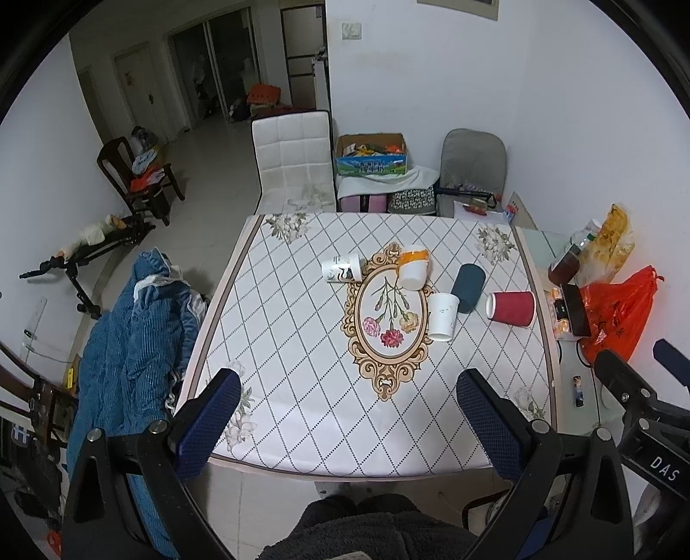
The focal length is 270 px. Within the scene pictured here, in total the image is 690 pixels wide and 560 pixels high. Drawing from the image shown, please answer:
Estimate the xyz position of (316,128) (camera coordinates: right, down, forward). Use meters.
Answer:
(-0.160, -0.836, 1.143)

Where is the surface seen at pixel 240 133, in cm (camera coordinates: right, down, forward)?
(-157.0, -232.9, 310.2)

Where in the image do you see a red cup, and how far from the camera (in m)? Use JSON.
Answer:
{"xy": [511, 307], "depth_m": 0.525}

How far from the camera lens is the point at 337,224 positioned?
30.27 inches

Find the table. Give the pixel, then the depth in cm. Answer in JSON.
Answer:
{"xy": [302, 388], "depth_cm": 51.1}

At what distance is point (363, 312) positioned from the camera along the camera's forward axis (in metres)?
0.606

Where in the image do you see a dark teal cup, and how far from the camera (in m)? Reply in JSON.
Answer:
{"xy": [469, 281], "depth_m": 0.583}

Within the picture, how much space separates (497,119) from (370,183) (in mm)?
820

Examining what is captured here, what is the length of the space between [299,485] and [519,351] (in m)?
1.054

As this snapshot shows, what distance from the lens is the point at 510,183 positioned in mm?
1201

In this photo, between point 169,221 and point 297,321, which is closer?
point 297,321

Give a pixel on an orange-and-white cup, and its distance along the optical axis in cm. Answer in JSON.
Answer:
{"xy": [413, 267], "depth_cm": 60.0}

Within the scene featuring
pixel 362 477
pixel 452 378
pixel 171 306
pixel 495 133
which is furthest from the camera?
pixel 495 133

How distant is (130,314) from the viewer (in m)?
0.909

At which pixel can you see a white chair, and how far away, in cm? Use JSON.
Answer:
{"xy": [296, 160], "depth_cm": 126.3}

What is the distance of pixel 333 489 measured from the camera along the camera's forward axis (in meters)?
0.899

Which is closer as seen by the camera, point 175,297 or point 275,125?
point 175,297

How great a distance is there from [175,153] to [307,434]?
4.456 m

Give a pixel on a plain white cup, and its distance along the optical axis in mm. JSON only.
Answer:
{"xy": [442, 315], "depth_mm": 528}

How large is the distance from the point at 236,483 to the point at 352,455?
0.941m

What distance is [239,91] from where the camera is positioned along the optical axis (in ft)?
10.416

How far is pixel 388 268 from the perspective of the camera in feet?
2.203

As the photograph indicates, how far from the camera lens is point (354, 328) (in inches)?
23.03
